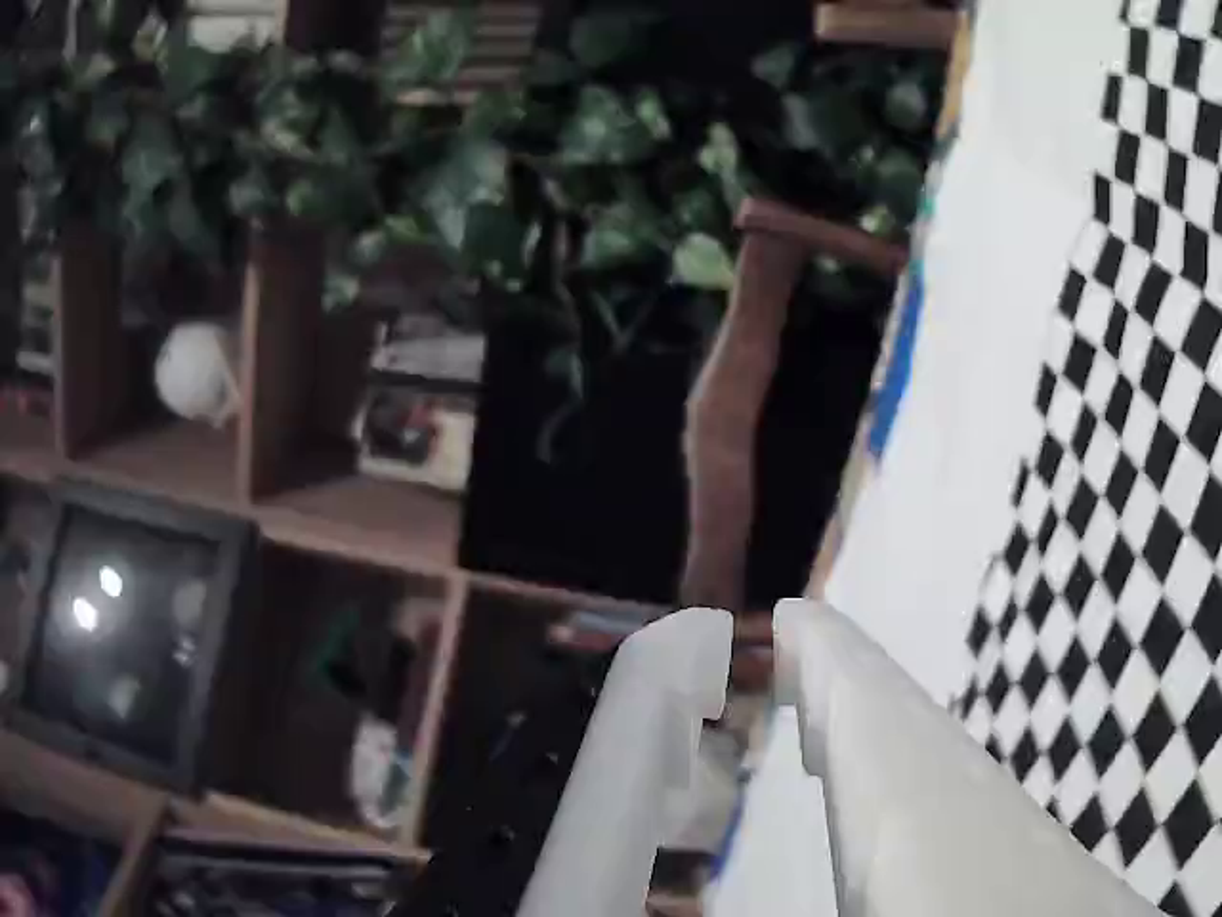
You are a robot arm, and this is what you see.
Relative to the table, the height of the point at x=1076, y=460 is 0.0 cm.
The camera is 17.7 cm above the table.
